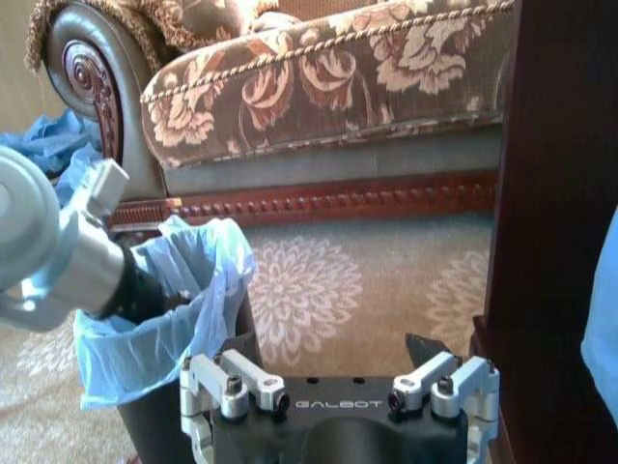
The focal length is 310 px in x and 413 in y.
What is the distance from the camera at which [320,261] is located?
0.94 metres

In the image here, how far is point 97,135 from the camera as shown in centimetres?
151.1

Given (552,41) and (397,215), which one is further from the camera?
(397,215)

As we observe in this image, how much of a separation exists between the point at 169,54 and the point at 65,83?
1.024 ft

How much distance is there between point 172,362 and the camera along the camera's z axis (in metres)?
0.38

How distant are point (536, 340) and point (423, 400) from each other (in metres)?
0.50

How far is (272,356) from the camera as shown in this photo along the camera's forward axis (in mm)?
691

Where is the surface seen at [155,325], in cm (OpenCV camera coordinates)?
(-18.3, 7.7, 36.7)

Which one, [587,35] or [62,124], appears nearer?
[587,35]

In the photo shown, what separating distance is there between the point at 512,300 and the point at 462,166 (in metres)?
0.38

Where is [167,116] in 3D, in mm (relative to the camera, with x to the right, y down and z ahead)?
(-387, -243, 838)

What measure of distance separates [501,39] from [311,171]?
1.637 feet

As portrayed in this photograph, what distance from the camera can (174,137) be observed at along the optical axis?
848 millimetres

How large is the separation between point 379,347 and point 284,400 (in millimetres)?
577

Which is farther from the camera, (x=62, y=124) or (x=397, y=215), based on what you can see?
(x=62, y=124)

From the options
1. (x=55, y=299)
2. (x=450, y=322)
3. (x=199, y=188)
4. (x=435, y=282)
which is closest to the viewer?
(x=55, y=299)

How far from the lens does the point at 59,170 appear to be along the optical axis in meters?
1.38

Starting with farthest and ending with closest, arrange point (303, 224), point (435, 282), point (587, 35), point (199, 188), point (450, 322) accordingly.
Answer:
point (303, 224) → point (199, 188) → point (435, 282) → point (450, 322) → point (587, 35)

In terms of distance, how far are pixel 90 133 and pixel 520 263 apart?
1739 millimetres

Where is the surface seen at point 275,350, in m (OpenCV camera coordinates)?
(-0.081, 0.189, 0.702)

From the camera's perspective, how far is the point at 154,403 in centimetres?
39.8

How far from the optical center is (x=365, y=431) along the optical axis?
0.365ft

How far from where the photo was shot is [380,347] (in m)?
0.66
